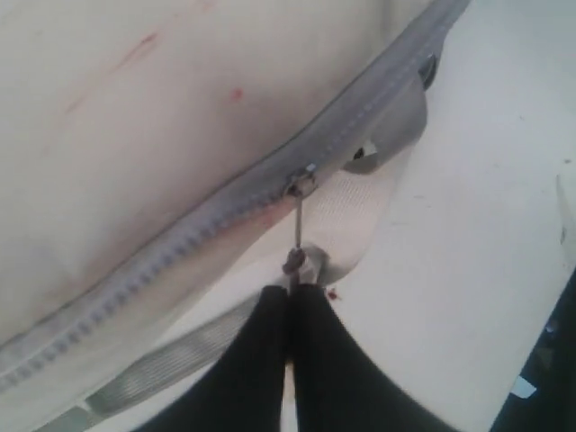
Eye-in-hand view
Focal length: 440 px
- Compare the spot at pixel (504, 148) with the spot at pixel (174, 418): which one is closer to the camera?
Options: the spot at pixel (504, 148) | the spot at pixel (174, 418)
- the spot at pixel (174, 418)
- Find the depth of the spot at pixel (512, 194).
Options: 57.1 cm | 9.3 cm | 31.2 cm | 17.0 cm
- 31.2 cm
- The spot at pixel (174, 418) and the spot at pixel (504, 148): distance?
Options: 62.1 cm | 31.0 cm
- 31.0 cm
